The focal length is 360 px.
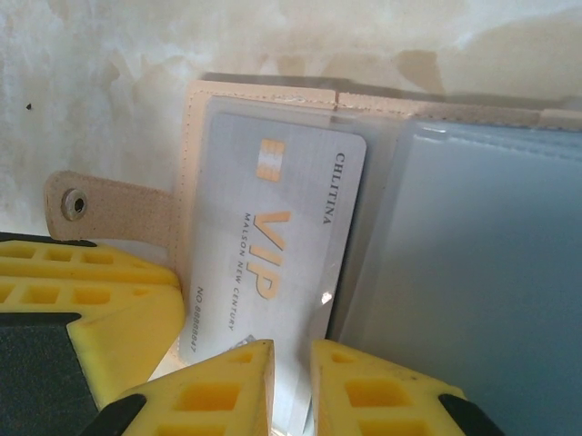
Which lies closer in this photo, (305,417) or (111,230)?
(305,417)

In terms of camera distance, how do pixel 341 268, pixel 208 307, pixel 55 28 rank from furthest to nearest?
1. pixel 55 28
2. pixel 208 307
3. pixel 341 268

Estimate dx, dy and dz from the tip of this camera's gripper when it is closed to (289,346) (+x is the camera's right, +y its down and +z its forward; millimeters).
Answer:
(-1, 1, 11)

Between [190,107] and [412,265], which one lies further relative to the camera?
[190,107]

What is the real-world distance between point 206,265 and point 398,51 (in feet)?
0.283

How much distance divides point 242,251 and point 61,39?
158mm

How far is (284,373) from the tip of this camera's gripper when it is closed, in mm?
17

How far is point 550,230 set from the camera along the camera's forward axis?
0.213 feet

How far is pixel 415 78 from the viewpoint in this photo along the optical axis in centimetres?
8.3

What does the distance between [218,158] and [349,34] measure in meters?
0.056

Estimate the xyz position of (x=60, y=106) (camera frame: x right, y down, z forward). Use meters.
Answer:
(-0.120, -0.060, 0.184)

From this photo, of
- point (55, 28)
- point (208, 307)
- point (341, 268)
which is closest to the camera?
point (341, 268)

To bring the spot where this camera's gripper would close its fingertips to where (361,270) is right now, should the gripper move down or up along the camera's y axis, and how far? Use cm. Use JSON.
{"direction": "up", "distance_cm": 2.3}

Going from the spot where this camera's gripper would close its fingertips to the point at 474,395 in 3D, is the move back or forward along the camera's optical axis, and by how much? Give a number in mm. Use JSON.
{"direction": "back", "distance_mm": 17}

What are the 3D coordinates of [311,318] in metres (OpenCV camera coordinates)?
(0.006, 0.027, 0.099)

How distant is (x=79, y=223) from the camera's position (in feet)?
0.392

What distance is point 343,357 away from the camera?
80mm

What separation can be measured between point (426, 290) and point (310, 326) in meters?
0.035

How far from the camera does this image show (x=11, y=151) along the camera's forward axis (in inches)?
8.89

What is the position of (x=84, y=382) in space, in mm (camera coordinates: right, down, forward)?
(-54, 42, 92)

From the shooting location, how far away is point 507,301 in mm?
71

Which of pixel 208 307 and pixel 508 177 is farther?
pixel 208 307

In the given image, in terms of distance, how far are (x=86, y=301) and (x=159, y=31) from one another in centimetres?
10.1

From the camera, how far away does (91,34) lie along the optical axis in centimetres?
16.2

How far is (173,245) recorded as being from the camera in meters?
0.138

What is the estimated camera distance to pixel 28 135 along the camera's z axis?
0.209 metres
